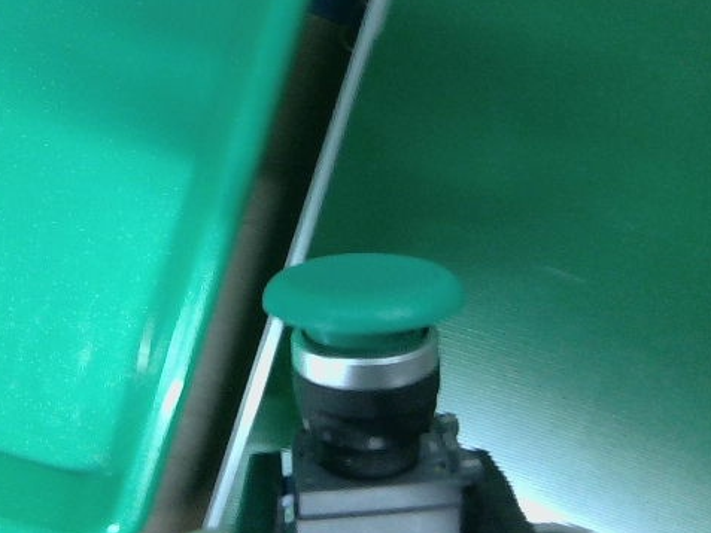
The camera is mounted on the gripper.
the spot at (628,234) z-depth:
19.4 cm.
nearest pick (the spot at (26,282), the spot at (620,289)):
The spot at (620,289).
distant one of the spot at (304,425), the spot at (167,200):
The spot at (167,200).
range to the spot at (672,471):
20.9 cm.
